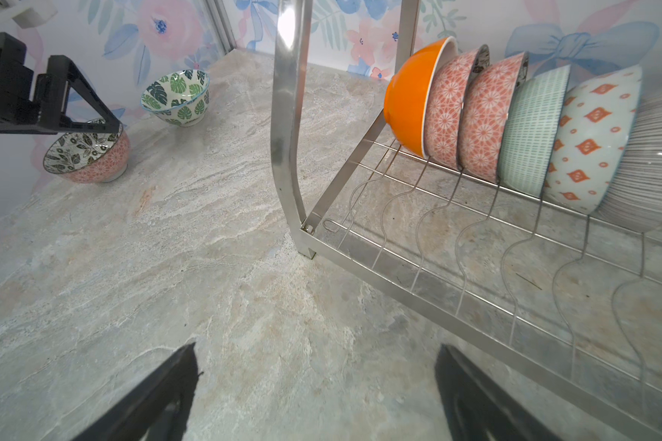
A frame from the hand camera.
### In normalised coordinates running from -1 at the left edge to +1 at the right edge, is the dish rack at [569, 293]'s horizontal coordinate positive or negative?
positive

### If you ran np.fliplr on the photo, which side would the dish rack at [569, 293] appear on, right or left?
left

